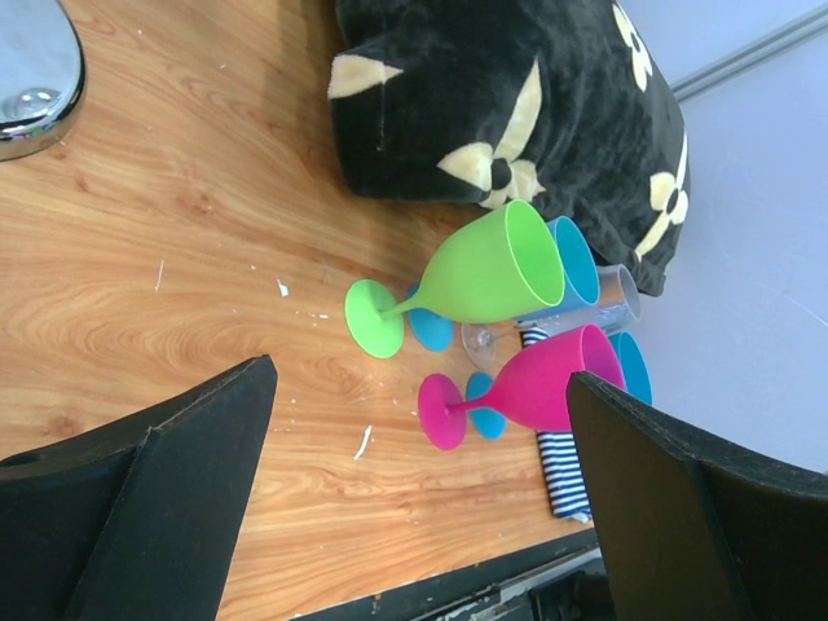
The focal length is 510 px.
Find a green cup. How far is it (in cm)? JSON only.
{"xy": [498, 271], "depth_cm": 34.1}
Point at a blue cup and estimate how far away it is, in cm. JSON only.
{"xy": [578, 272], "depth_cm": 46.4}
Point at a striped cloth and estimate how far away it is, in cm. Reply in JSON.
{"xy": [559, 458], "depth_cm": 63.0}
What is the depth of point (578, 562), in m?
0.61
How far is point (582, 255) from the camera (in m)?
0.47
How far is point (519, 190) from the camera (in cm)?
48.5
